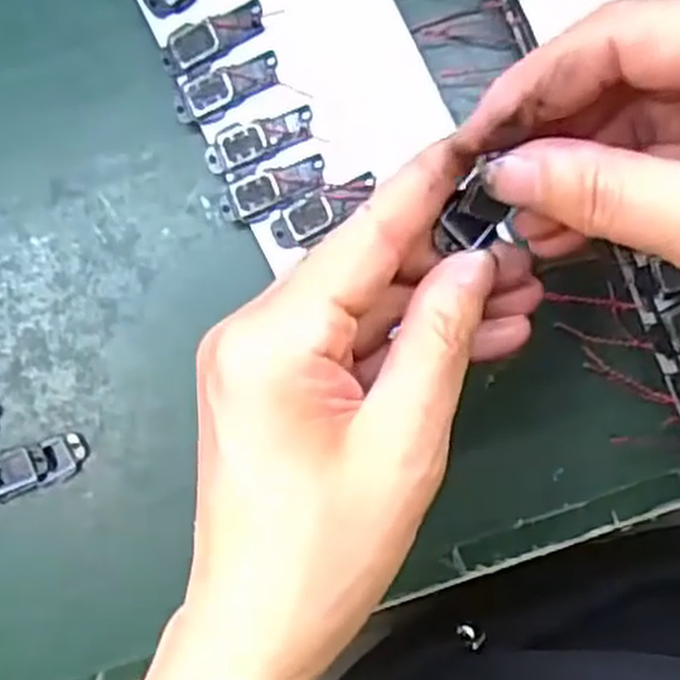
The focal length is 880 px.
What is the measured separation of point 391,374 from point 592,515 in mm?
132

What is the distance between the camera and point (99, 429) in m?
0.33

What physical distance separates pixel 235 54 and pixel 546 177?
0.478ft

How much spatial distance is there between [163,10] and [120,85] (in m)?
0.03

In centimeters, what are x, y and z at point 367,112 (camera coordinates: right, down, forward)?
(1.0, -8.0, 31.7)

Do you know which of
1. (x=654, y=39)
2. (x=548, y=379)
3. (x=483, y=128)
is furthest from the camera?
(x=548, y=379)

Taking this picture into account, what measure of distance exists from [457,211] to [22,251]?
177 millimetres

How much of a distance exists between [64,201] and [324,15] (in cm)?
11.7

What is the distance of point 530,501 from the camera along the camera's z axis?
1.037ft

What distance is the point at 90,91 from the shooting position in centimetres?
32.9

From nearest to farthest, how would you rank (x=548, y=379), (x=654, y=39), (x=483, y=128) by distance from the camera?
(x=654, y=39) → (x=483, y=128) → (x=548, y=379)

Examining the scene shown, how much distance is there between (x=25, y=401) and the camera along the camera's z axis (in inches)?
12.99

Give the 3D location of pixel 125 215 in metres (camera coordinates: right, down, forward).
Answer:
(-0.080, -0.046, 0.330)

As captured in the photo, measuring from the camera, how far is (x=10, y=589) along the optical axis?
32.9 centimetres

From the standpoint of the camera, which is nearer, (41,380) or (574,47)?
(574,47)

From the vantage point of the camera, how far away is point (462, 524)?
317 millimetres

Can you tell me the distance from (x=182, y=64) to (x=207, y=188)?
44 millimetres

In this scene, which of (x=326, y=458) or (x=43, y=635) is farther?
(x=43, y=635)

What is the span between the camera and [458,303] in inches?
9.05

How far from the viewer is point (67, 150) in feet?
1.09

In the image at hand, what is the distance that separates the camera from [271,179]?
0.32 meters

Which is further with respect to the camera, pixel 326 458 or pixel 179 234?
pixel 179 234

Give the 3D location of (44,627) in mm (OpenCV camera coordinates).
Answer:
(-113, 110, 328)
